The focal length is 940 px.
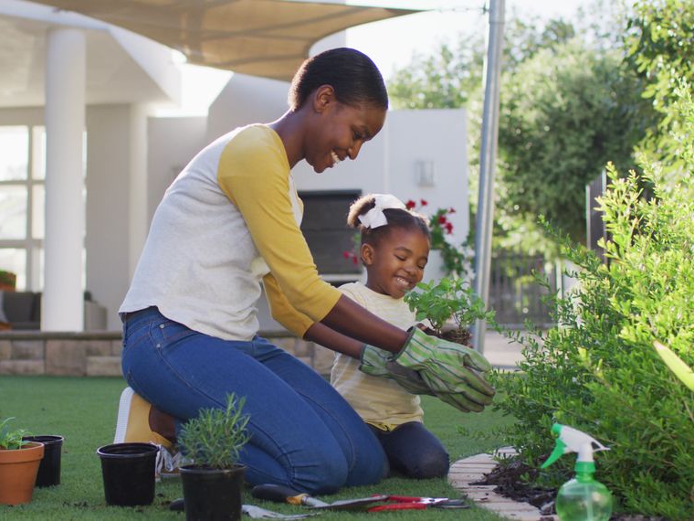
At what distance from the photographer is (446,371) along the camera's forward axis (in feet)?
8.62

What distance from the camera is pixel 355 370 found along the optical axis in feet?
11.1

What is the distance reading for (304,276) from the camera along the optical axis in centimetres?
257

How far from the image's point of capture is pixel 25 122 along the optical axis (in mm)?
14564

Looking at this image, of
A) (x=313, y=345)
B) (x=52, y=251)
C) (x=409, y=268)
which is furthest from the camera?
(x=52, y=251)

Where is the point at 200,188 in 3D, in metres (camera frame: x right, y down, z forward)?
(-0.44, -0.21, 2.78)

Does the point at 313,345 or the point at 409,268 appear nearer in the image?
the point at 409,268

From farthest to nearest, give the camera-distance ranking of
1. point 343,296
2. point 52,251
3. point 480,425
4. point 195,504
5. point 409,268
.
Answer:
point 52,251, point 480,425, point 409,268, point 343,296, point 195,504

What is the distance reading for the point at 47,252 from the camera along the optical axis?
9.78m

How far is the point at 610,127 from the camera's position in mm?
19808

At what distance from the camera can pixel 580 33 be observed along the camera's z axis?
31.1 m

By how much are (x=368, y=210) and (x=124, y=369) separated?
1187 millimetres

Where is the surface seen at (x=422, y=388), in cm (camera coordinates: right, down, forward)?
(23, 39, 285)

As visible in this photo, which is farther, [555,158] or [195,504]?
[555,158]

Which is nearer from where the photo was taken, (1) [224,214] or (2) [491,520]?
(2) [491,520]

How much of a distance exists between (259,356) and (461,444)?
1.20 meters

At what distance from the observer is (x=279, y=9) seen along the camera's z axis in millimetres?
8349

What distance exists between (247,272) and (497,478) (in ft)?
3.23

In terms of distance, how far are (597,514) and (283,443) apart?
96cm

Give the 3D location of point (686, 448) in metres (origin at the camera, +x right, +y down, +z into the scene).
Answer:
(0.78, 0.43, 2.20)

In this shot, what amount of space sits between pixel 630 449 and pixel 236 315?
119 centimetres

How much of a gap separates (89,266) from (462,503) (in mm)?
12305

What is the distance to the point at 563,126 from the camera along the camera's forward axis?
20066 mm
